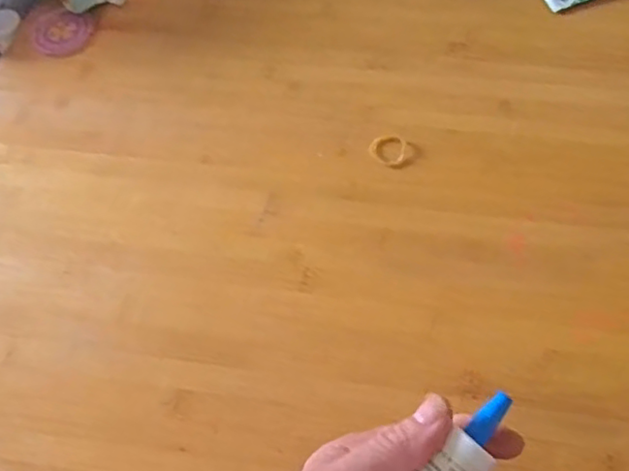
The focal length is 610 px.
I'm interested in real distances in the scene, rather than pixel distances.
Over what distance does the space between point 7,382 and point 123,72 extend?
268 millimetres

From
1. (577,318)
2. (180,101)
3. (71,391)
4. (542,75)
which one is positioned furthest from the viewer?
(180,101)

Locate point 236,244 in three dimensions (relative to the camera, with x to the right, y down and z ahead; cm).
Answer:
(-5.3, 0.7, 45.2)

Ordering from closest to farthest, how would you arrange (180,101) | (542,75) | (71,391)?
(71,391), (542,75), (180,101)

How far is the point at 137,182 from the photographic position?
1.629 ft

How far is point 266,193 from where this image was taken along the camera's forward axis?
0.473m

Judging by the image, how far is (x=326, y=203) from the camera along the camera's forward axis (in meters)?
0.458

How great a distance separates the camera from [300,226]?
452 mm

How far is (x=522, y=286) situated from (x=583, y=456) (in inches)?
4.50

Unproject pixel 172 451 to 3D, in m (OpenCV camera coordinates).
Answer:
(-0.085, 0.132, 0.392)

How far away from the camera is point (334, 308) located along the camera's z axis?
41.6cm

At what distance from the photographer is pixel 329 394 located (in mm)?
389

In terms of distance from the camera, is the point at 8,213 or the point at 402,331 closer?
the point at 402,331

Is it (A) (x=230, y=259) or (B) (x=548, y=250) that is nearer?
(B) (x=548, y=250)

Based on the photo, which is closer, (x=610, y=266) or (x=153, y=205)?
(x=610, y=266)

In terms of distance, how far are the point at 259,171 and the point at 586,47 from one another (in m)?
0.289

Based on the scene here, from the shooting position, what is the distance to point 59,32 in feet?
1.957

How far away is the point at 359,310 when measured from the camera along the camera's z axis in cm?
41.2

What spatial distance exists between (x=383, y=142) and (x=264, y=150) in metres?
0.093

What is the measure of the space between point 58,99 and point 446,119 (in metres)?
0.326

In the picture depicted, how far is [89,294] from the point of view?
1.498 ft

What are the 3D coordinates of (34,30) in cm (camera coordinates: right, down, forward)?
(-24.4, -18.3, 60.2)

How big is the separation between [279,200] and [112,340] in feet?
0.485
